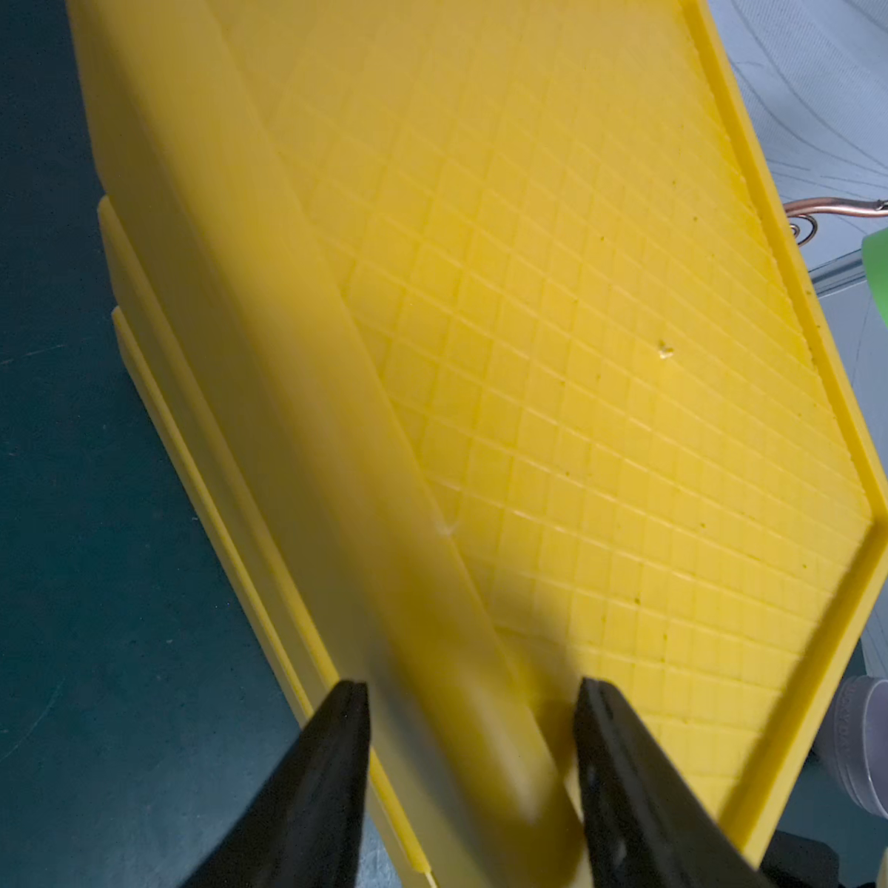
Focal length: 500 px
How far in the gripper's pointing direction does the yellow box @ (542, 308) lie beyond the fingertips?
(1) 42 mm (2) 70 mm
(1)
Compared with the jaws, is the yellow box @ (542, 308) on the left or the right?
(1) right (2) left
(1)
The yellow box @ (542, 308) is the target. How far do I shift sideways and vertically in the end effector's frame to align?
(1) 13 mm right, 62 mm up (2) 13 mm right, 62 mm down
(1)
